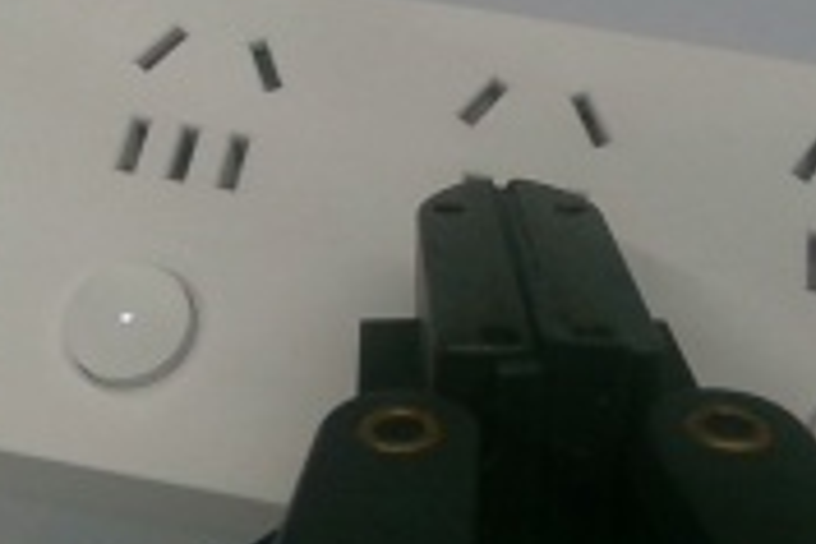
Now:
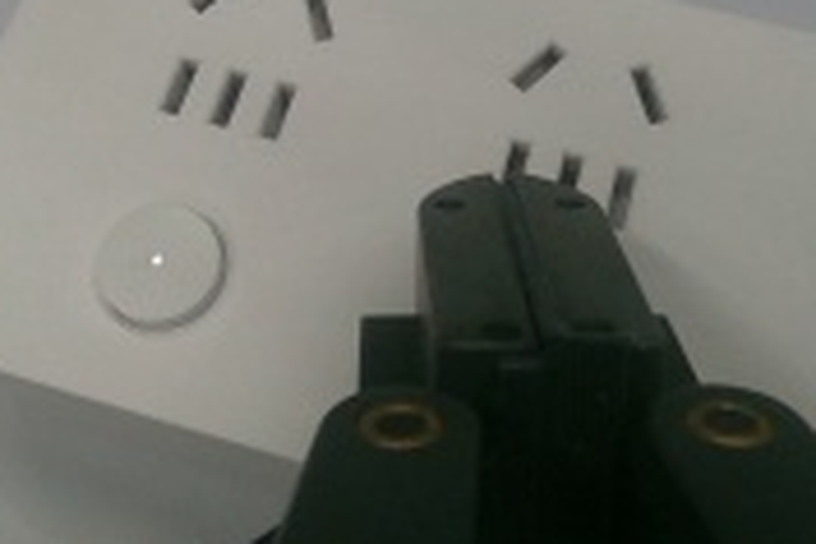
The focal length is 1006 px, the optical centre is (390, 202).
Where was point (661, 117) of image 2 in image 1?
[279, 89]
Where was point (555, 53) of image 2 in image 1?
[183, 36]
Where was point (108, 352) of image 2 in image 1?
out of view
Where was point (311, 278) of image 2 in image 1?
out of view
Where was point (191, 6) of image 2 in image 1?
out of view
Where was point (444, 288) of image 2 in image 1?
on the gripper
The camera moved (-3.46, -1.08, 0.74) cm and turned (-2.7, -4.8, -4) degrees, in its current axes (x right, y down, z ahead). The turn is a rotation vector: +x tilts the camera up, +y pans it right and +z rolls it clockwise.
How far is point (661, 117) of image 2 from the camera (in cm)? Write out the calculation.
Match in image 1: (279, 89)
Lens distortion: small
With the camera's turn undone = (279, 89) rotated by (2.7, 4.8, 4) degrees = (373, 37)
Disparity in x = 373 − 661 = -288 px
Pixels from centre = 373 − 390 = -17 px
Depth = (focal length × move right − pixels from centre × move ahead) ÷ disparity = (1006 × (-3.46) − (-17) × 0.74) ÷ (-288) = (-3480.76 − (-12.58)) ÷ (-288) = -3468.18 ÷ (-288) = 12.0 cm
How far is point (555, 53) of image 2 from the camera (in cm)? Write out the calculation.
Match in image 1: (183, 36)
Lens distortion: small
With the camera's turn undone = (183, 36) rotated by (2.7, 4.8, 4) degrees = (282, -22)
Disparity in x = 282 − 555 = -273 px
Pixels from centre = 282 − 390 = -108 px
Depth = (focal length × move right − pixels from centre × move ahead) ÷ disparity = (1006 × (-3.46) − (-108) × 0.74) ÷ (-273) = (-3480.76 − (-79.92)) ÷ (-273) = -3400.84 ÷ (-273) = 12.5 cm
